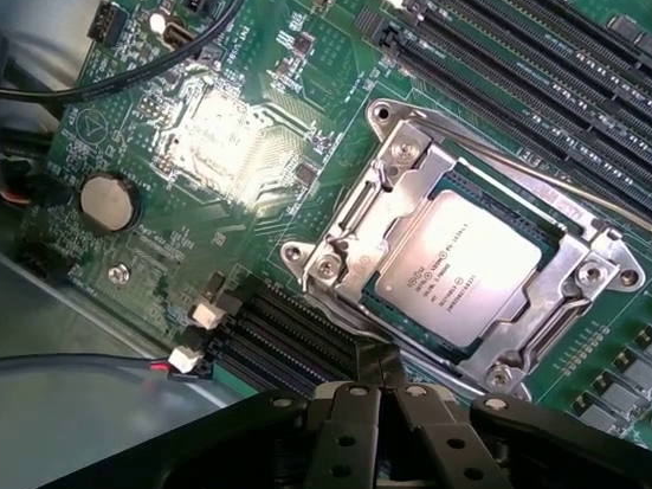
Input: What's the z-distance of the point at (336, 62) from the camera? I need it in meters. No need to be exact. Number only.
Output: 0.14
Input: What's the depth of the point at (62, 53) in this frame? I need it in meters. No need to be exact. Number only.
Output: 0.18
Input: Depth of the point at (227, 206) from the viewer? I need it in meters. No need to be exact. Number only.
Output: 0.16
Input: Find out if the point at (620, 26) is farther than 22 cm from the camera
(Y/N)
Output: N
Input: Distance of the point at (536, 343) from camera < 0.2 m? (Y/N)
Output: Y
